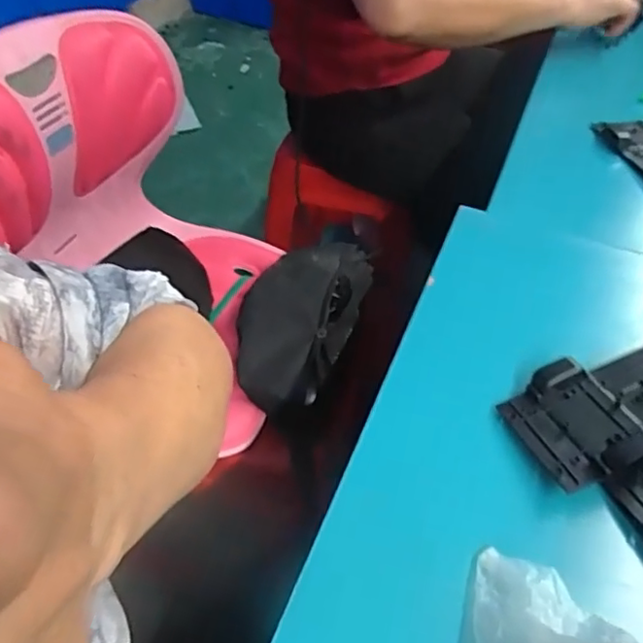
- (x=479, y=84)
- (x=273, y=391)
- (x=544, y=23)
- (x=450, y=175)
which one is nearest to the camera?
(x=273, y=391)

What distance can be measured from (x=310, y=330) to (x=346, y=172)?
1.760 feet

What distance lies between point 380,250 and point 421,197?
14.9 centimetres

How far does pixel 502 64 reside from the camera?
35.58 inches

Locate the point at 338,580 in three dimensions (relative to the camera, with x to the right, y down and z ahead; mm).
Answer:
(10, 147, 346)

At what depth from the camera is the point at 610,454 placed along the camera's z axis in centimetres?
34.1

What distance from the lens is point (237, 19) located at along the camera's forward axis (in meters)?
2.52

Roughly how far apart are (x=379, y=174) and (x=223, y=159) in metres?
0.91

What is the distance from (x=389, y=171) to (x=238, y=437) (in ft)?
2.10

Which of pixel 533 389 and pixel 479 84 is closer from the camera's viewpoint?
pixel 533 389

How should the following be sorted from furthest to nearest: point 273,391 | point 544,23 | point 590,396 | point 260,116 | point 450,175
point 260,116
point 450,175
point 544,23
point 273,391
point 590,396

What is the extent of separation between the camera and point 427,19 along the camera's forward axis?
0.69 metres

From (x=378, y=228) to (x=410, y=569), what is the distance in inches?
36.13

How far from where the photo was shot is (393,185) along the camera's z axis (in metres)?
1.13

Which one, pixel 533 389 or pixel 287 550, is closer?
pixel 533 389

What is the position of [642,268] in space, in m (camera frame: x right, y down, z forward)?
(0.258, -0.042, 0.491)

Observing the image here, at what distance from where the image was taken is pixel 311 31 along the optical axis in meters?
0.93

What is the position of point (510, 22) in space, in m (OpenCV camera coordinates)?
(0.219, -0.346, 0.707)

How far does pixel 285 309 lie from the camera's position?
71.9 cm

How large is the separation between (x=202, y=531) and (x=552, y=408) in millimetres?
451

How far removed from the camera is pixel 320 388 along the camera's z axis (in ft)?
2.11

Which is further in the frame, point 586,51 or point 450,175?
point 450,175

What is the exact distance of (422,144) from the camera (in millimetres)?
1044
